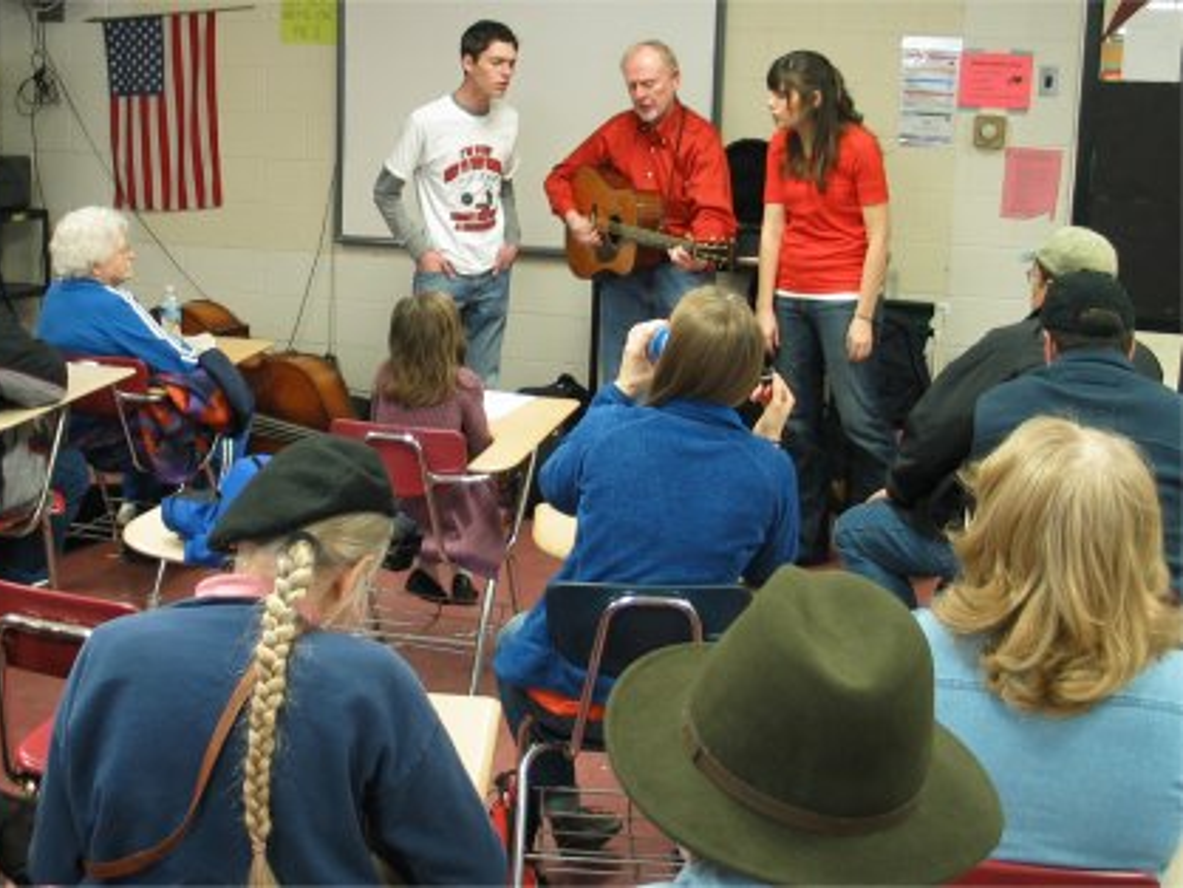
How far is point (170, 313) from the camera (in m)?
5.13
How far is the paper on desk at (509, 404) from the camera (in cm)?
443.4
